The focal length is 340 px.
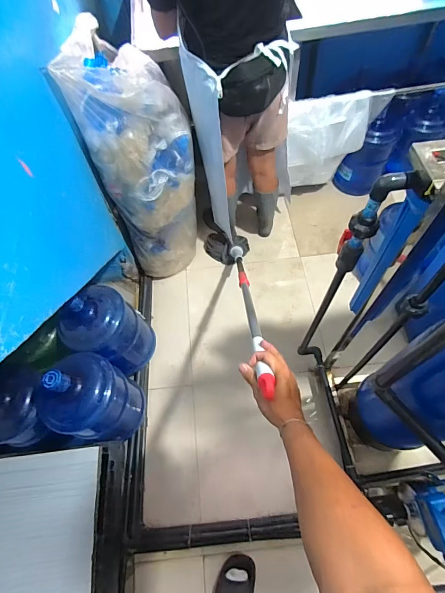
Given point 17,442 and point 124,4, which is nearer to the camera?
point 17,442

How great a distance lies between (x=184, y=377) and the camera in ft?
4.694

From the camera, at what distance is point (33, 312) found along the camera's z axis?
73.5 centimetres

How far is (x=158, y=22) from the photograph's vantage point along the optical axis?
3.179 feet

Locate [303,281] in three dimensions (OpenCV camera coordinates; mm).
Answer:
(379, -68, 1580)

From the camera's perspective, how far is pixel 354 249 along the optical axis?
779mm

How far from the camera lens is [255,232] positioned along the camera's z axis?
1.860m

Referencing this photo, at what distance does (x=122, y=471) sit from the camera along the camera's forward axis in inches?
47.21

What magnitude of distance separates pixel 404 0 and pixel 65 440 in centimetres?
213.3

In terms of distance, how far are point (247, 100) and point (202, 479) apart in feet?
4.232

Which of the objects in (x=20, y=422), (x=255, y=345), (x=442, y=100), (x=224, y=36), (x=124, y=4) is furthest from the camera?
(x=442, y=100)

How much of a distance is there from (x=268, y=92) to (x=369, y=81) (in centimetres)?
94.4

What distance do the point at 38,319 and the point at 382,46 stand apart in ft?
6.138

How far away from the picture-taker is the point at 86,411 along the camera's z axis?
3.361 feet

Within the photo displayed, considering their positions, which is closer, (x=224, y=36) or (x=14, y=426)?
(x=224, y=36)

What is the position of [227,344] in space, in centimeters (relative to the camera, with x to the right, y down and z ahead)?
(2.4, 21.5, 151.0)

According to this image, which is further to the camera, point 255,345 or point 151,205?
point 151,205

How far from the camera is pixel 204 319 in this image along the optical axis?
156.5 centimetres

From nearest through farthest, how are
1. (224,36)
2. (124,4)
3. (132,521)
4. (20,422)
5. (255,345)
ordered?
(255,345), (224,36), (20,422), (132,521), (124,4)

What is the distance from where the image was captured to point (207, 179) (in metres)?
1.448

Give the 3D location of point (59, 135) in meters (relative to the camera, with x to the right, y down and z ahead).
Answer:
(-0.458, -0.453, 0.946)

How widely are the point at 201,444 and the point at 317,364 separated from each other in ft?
1.846

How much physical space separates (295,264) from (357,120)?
0.679 meters
